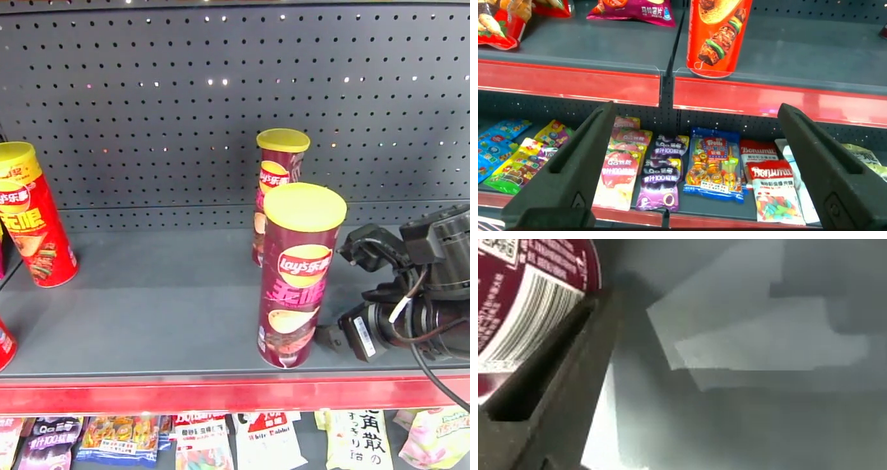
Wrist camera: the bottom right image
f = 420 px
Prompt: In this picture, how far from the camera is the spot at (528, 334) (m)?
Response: Somewhere near 0.11 m.

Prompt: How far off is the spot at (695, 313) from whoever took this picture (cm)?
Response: 14 cm or so.

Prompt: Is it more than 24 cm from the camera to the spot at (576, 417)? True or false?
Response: false

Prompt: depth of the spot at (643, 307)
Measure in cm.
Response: The depth is 15 cm.

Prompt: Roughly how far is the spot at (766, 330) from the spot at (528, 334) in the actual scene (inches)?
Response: 3 in

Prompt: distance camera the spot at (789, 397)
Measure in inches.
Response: About 6 in.

